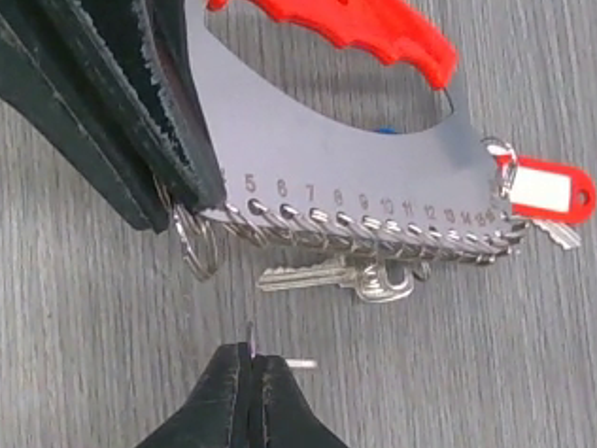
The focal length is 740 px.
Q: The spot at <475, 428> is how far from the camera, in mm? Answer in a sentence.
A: From the viewpoint of this photo, the spot at <475, 428> is 267 mm away.
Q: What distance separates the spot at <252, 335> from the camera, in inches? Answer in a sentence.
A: In camera coordinates, the spot at <252, 335> has a depth of 9.8 in.
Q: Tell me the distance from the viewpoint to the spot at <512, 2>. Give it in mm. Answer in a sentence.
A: The camera is separated from the spot at <512, 2> by 299 mm.
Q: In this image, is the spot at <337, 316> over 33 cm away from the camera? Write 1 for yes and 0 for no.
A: 0
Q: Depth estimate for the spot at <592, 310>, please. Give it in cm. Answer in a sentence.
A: From the viewpoint of this photo, the spot at <592, 310> is 28.7 cm away.
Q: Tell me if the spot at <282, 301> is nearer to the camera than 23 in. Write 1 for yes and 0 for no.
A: 1
